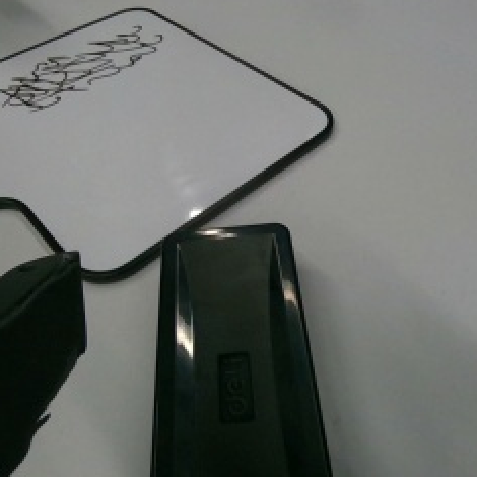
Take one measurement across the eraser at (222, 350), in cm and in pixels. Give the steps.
Real size ~ 4.8 cm
Opposite edges: (157, 350), (309, 350)
Size in the image = 309 - 157 = 152 px
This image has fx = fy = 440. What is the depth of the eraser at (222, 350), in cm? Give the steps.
Distance from the camera = focal length * real size / size in the image = 440 * 4.8 / 152 = 13.9 cm
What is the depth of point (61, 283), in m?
0.08
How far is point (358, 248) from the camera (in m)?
0.19
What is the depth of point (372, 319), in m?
0.17
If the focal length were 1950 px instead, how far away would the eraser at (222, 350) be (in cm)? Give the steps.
Distance from the camera = focal length * real size / size in the image = 1950 * 4.8 / 152 = 61.6 cm
